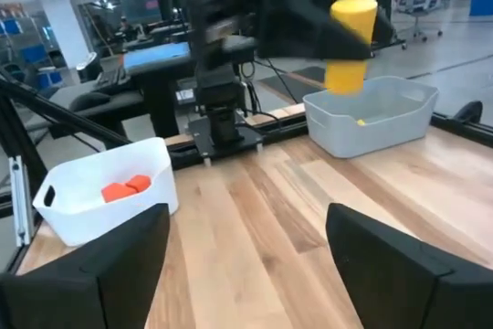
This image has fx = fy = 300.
In a left-right flipped copy of this picture, which side would the yellow block at (356, 15) be on relative to the orange block at (117, 191), right or left?
left
For the yellow block at (356, 15) to switch to the other side of the gripper, must it move right or left in the camera's view?
left
